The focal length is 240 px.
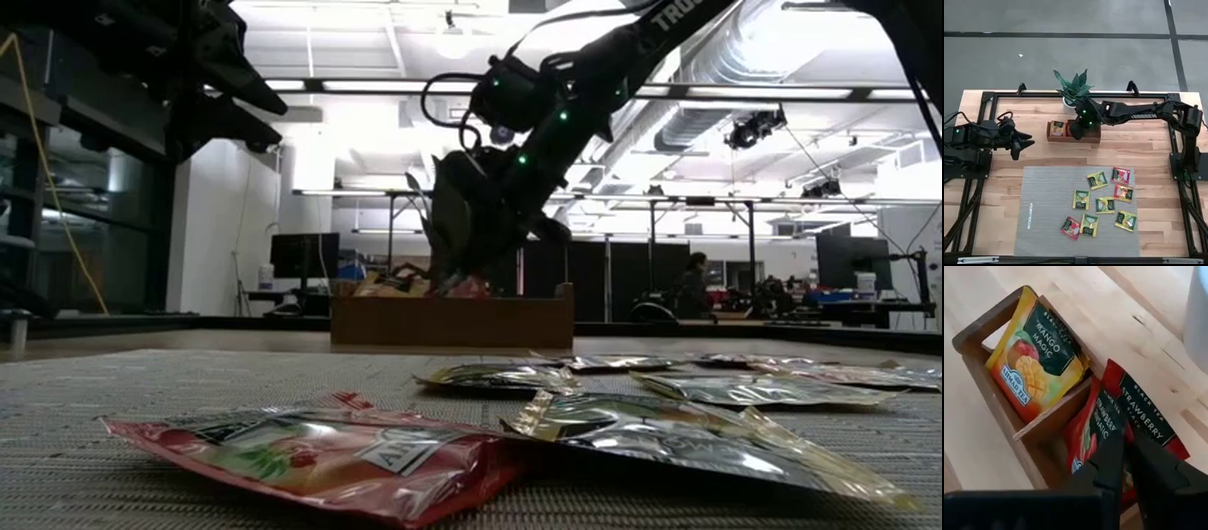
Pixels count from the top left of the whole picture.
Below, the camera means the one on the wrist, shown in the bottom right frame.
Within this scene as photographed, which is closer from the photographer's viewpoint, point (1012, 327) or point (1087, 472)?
point (1087, 472)

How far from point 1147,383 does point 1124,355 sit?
3.2 centimetres

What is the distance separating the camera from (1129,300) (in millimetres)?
212

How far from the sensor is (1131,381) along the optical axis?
0.113 m

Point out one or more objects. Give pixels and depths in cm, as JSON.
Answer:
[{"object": "red strawberry sachet", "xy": [1143, 416], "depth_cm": 10.7}]

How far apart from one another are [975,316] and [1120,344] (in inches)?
6.24

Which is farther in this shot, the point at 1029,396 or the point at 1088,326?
the point at 1088,326

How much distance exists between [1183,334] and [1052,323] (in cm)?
10.7

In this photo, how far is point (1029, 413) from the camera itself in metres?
0.166

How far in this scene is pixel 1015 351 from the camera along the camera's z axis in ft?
0.537

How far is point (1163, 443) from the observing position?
0.326 ft

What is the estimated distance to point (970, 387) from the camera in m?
0.235

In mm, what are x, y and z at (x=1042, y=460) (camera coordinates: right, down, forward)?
(-21, 40, 156)

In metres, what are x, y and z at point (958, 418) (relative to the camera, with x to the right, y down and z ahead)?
(-0.106, 0.019, 0.228)

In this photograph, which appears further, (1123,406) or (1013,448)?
(1013,448)

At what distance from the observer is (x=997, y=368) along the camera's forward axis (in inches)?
6.92

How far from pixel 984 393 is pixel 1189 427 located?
0.148 metres

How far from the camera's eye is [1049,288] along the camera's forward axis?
243mm
